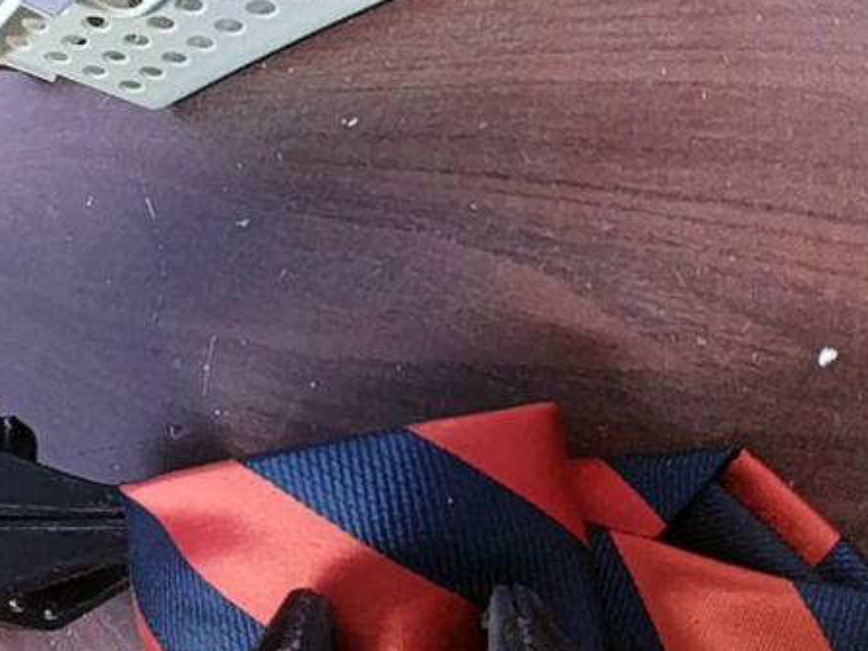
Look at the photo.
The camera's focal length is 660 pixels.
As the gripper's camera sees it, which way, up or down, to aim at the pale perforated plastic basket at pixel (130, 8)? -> Up
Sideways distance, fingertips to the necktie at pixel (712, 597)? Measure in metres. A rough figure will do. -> 0.05 m right
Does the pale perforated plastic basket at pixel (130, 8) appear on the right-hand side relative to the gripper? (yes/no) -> No
